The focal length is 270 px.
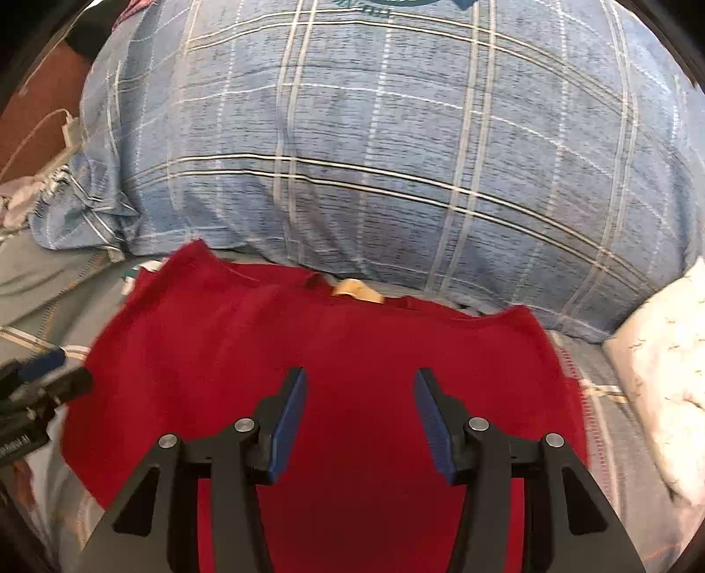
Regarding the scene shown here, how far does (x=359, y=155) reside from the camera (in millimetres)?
191

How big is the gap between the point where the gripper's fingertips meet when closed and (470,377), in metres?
0.078

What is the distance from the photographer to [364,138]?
18.4cm

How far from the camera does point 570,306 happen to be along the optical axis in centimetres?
21.7

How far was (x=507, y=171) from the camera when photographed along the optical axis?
172mm

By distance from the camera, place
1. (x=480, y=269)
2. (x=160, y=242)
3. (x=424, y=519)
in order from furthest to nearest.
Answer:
1. (x=160, y=242)
2. (x=480, y=269)
3. (x=424, y=519)

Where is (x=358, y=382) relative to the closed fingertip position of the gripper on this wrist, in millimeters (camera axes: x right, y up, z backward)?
(-1, -11, -26)

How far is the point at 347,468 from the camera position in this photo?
0.121 m

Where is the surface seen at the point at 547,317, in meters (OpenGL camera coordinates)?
(0.198, -0.016, -0.233)

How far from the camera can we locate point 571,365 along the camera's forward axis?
0.638ft

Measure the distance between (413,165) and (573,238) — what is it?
15.4cm

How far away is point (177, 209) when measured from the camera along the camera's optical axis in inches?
9.76

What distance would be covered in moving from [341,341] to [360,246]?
0.100 meters

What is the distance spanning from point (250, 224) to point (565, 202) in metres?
0.291

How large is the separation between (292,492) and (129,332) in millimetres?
174

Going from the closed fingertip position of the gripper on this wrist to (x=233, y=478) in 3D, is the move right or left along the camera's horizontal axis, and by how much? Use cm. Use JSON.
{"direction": "left", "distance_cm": 3.3}

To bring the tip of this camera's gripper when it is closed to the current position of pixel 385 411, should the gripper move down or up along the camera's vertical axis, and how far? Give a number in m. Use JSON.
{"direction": "down", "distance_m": 0.025}

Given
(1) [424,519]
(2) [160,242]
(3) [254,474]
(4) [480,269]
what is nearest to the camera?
(3) [254,474]

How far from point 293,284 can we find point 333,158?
112mm

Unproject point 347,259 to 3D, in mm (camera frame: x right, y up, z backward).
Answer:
(-9, 39, -252)

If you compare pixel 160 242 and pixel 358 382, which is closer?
pixel 358 382

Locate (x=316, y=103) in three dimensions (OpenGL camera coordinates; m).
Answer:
(-0.033, 0.160, -0.175)

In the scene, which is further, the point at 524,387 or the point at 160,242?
the point at 160,242

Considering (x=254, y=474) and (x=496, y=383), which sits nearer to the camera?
(x=254, y=474)

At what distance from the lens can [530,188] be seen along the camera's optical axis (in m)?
0.173

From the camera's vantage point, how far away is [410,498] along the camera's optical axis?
11.0cm

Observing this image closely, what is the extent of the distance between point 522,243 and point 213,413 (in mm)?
261
